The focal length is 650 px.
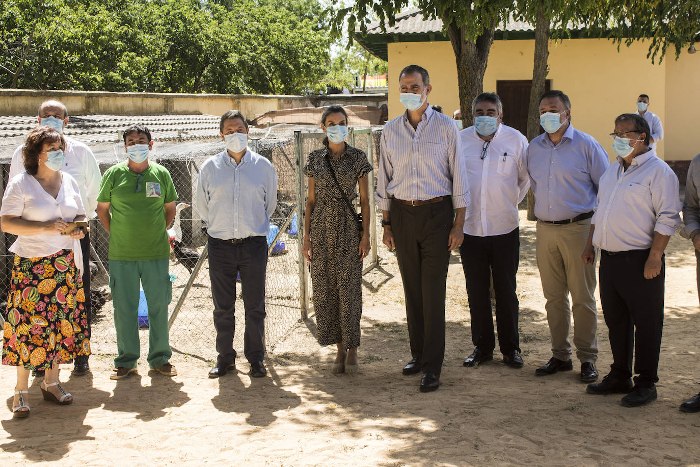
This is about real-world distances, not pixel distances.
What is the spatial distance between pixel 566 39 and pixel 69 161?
41.1ft

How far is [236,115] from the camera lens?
4852mm

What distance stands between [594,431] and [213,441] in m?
2.24

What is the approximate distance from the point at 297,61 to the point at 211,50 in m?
5.29

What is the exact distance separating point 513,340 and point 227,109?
1629 cm

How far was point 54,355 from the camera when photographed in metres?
4.30

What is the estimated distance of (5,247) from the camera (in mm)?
7398

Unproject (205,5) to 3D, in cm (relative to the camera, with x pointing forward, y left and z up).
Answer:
(3300, 733, 1153)

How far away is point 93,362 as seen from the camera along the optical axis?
17.8 ft

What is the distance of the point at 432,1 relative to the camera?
5.65 meters

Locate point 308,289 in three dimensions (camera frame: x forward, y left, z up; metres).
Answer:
(7.07, 0.44, -0.60)

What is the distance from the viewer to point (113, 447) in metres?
3.83

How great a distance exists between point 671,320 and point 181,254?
5484mm

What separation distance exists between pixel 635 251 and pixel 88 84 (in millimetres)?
19574

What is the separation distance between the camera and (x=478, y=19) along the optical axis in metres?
5.98

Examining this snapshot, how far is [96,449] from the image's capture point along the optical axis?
3.81m

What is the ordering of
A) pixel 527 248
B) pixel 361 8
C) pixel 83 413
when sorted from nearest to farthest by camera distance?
pixel 83 413 → pixel 361 8 → pixel 527 248

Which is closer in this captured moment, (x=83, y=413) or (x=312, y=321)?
(x=83, y=413)

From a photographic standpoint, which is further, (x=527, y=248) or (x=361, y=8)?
(x=527, y=248)

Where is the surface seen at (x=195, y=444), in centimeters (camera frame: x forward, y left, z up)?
(387, 91, -125)

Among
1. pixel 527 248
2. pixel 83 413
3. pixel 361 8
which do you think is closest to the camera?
pixel 83 413

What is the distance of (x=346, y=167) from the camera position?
478 centimetres

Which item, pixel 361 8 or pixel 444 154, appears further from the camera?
pixel 361 8
